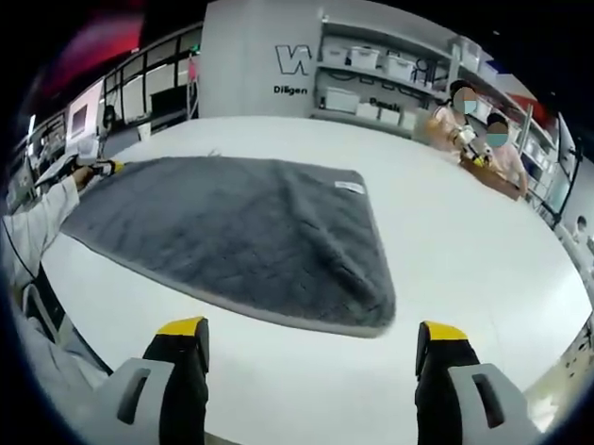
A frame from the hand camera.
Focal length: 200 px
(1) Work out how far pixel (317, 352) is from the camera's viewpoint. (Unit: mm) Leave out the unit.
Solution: 132
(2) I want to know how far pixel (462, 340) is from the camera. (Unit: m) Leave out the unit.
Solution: 0.058
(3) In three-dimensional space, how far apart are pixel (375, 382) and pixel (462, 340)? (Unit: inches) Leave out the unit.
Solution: 3.4
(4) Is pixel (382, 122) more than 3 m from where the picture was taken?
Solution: no
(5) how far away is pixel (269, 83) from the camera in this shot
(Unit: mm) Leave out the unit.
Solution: 2240
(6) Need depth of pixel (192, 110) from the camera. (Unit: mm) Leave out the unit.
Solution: 2264
